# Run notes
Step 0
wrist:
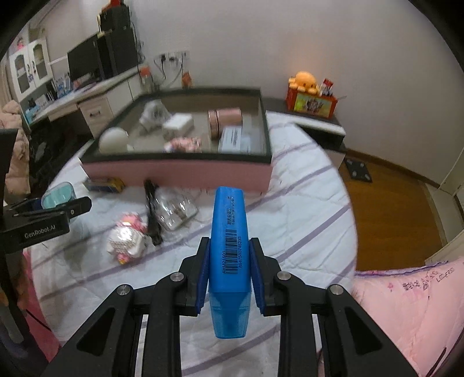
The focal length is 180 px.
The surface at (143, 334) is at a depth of 122 mm.
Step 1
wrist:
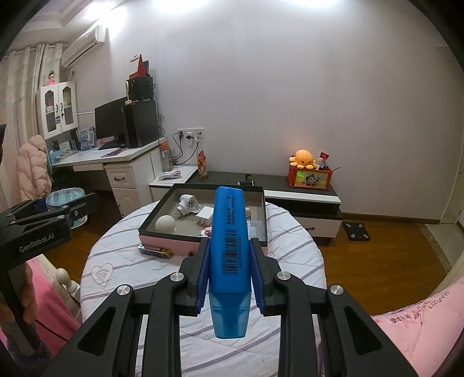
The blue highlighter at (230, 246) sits 104 mm from the camera.
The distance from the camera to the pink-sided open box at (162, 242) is 358 mm.
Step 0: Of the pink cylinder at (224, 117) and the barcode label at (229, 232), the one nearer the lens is the barcode label.
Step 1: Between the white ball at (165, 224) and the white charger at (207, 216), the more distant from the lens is the white charger.
